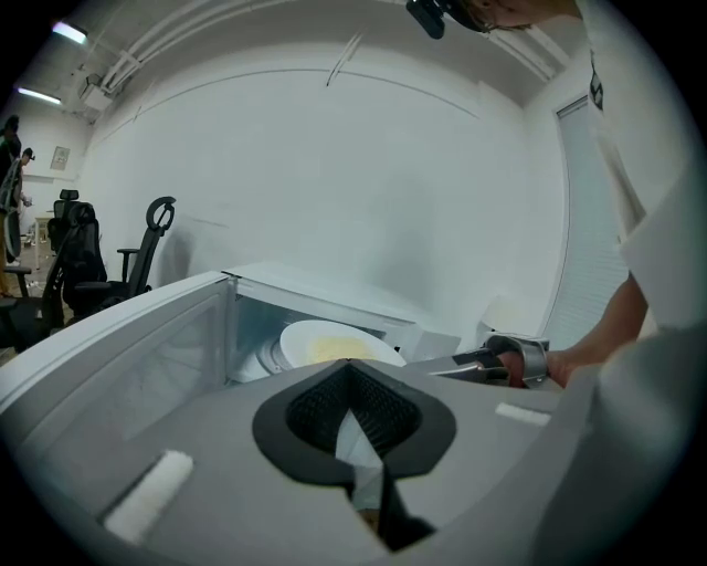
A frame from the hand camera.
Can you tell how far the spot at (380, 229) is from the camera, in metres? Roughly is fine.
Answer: 0.74
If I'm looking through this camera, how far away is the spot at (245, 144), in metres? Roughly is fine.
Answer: 0.63
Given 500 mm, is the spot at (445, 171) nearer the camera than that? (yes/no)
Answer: no
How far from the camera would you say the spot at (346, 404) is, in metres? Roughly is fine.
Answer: 0.10
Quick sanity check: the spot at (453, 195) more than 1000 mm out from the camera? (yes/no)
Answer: no
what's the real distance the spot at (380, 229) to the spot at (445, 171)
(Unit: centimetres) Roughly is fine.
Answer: 46
